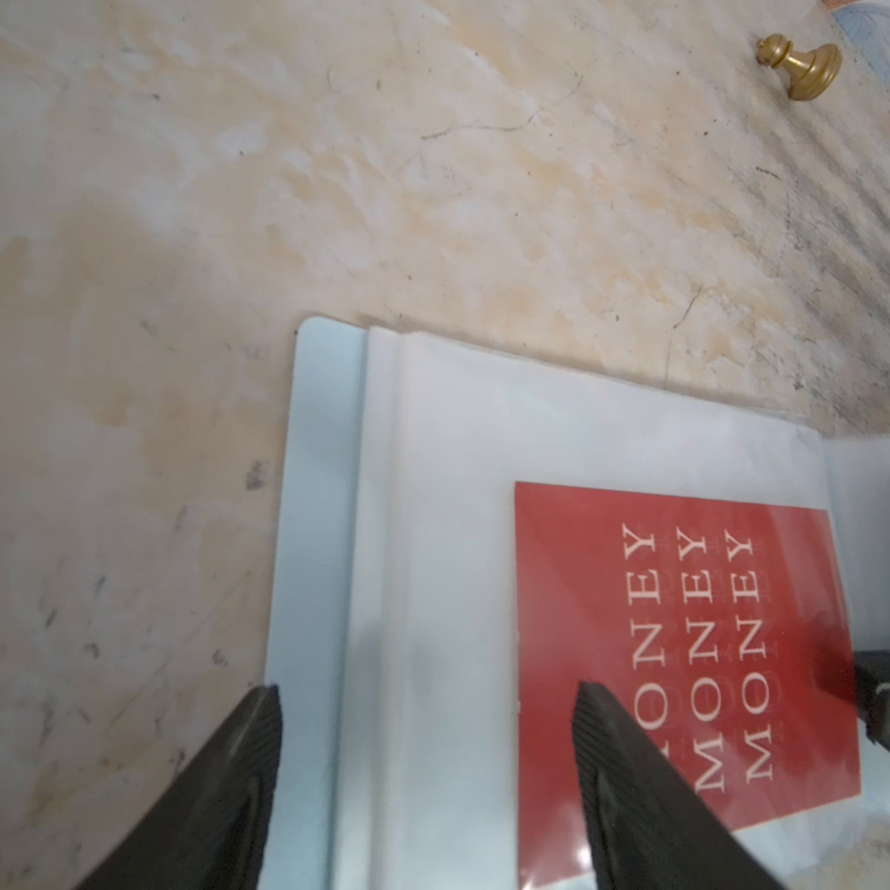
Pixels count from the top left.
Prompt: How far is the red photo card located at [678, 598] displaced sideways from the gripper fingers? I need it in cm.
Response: 7.2 centimeters right

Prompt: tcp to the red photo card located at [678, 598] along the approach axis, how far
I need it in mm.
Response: approx. 48 millimeters

